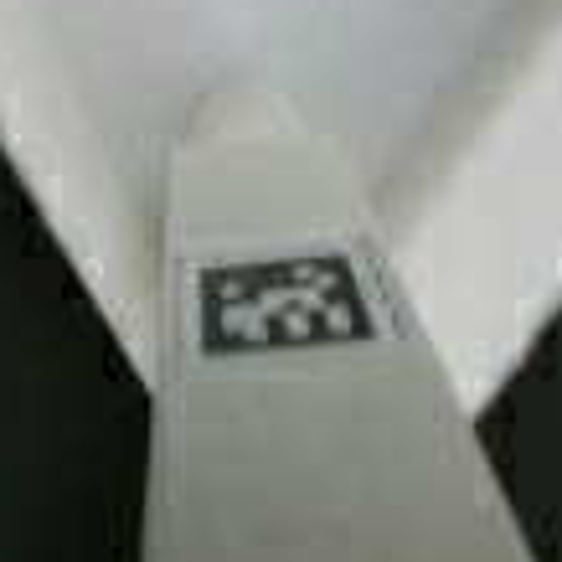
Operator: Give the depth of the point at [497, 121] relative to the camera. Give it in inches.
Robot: Close to 6.3in.
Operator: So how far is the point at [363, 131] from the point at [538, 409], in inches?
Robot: 2.4in
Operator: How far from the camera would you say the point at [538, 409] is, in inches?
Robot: The depth is 8.0in.
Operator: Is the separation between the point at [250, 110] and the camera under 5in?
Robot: no
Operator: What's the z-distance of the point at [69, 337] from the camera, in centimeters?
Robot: Depth: 18.9cm.
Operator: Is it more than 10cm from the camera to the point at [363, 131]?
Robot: yes
